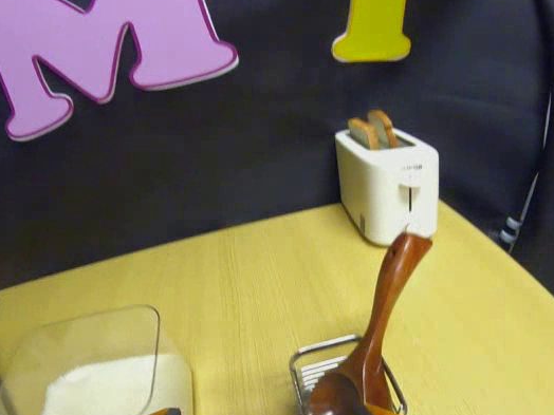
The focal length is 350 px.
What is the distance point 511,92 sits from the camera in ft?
1.831

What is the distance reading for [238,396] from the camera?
302 millimetres

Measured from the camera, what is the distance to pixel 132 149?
49.4 centimetres

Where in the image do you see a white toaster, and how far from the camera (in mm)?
(387, 183), 473 mm

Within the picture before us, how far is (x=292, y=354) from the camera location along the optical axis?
1.148ft

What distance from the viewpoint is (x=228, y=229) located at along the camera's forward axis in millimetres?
650

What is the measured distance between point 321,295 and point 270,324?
0.282ft

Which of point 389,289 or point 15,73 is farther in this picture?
point 15,73

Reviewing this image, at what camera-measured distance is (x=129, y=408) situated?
28.1 cm

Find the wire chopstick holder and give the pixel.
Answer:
(312, 371)

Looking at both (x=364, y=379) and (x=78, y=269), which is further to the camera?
(x=78, y=269)

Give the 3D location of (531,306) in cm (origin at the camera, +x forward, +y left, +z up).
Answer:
(34.1, -33.9, -12.4)

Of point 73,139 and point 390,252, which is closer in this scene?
point 390,252

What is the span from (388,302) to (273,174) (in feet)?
1.365

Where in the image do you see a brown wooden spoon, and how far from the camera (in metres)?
(381, 325), 0.229 metres

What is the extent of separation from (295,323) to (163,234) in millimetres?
338

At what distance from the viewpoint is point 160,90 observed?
0.448 metres

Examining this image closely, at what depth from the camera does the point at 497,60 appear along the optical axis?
532mm

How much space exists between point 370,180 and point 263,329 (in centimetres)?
28.3

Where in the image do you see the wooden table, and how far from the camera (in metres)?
(231, 304), 0.450 metres

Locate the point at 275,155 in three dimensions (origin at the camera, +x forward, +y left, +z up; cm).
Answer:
(59.1, 0.2, 10.3)
